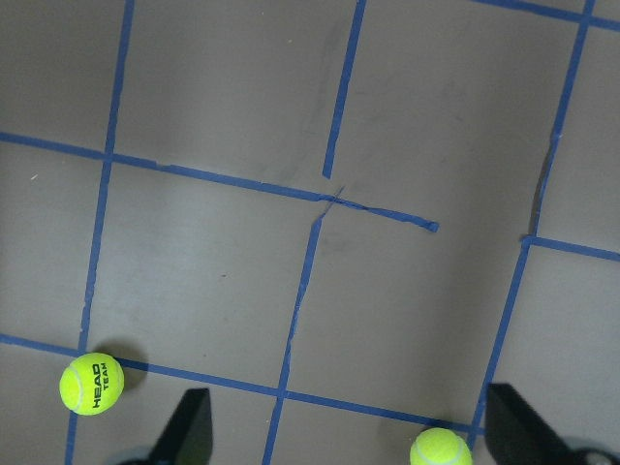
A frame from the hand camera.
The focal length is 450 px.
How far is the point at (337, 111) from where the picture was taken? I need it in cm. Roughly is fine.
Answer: 49 cm
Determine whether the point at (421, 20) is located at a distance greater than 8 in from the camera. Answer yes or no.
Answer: yes
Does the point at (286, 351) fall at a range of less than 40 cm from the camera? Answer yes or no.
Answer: no
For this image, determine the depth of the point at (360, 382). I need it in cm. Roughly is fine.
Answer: 54 cm
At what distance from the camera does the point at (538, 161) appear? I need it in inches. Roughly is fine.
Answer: 19 in
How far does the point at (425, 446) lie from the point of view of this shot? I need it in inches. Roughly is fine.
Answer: 20 in
